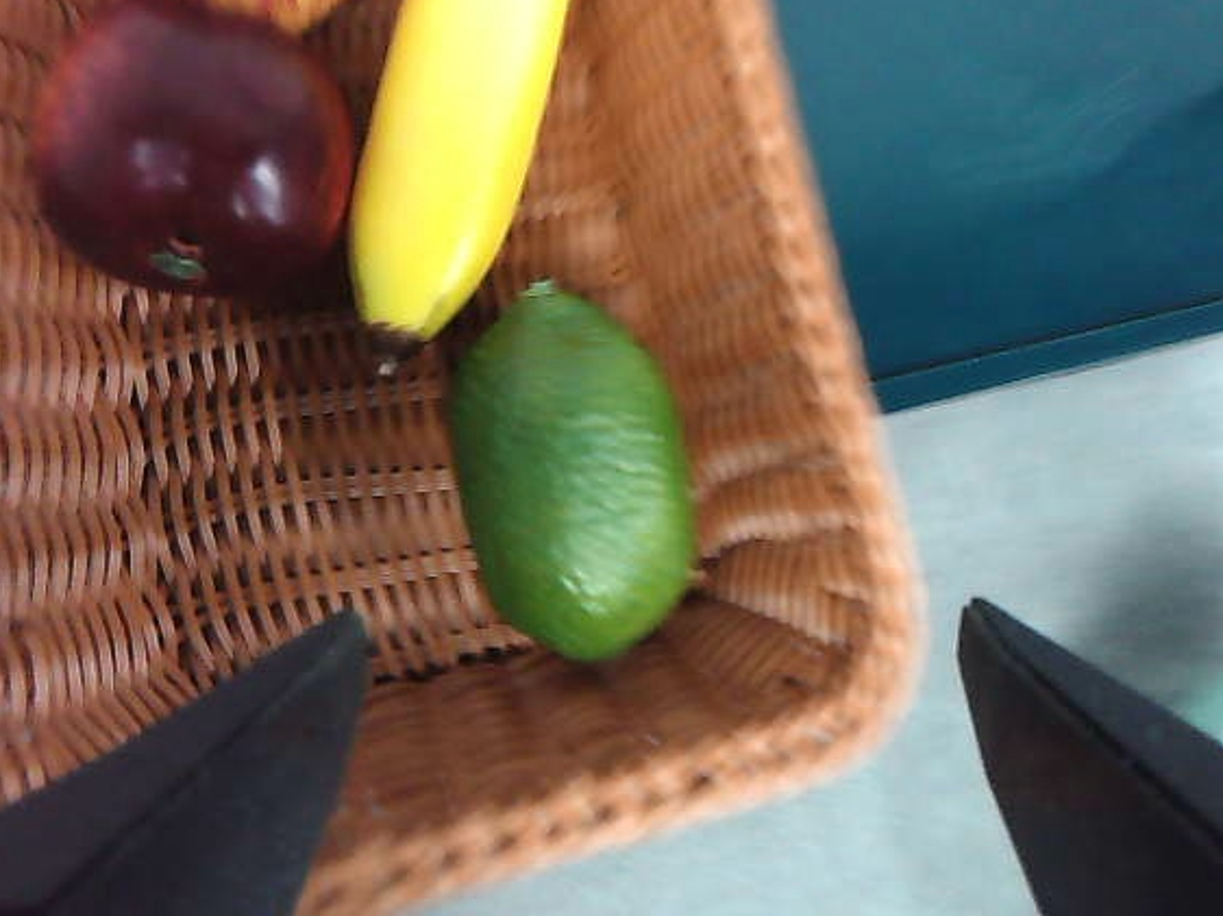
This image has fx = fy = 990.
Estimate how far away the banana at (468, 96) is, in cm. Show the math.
Physical size ≈ 3.8 cm
Endpoints: (381, 75), (542, 115)
Apparent size = √((542 - 381)² + (115 - 75)²) = 166 px
Depth = focal length · physical size / apparent size = 990 · 3.8 / 166 = 22.7 cm
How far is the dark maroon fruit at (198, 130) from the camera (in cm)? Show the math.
Physical size ≈ 6.1 cm
Endpoints: (159, 289), (227, 16)
Apparent size = √((227 - 159)² + (289 - 16)²) = 281 px
Depth = focal length · physical size / apparent size = 990 · 6.1 / 281 = 21.5 cm
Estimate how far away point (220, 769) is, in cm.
8.9
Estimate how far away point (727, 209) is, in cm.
24.1
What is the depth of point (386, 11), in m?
0.25
